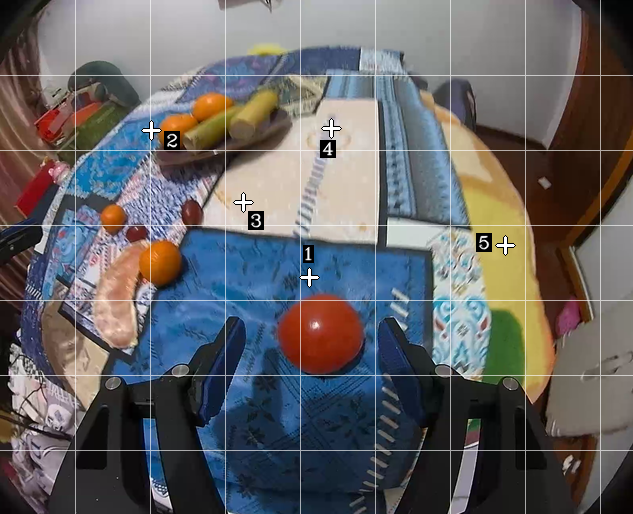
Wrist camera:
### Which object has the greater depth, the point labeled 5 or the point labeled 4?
the point labeled 4

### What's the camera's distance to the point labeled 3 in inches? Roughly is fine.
~9 in

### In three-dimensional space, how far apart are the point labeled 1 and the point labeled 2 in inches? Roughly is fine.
~18 in

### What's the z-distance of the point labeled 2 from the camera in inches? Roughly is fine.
~14 in

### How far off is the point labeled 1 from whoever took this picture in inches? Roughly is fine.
~7 in

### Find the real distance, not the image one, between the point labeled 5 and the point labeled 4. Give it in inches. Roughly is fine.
~10 in

